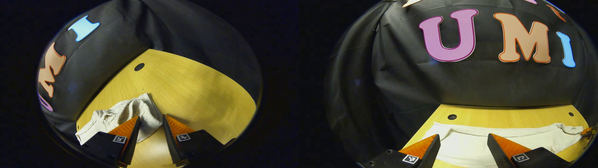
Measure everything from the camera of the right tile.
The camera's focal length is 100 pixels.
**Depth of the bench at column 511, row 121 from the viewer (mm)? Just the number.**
365

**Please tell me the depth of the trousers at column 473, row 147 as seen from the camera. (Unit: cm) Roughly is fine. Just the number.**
29

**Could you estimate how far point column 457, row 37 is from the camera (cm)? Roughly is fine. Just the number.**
40

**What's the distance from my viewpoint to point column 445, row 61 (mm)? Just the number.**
480

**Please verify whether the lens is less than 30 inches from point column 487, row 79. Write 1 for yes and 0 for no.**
1

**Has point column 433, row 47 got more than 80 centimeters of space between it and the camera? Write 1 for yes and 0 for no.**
0

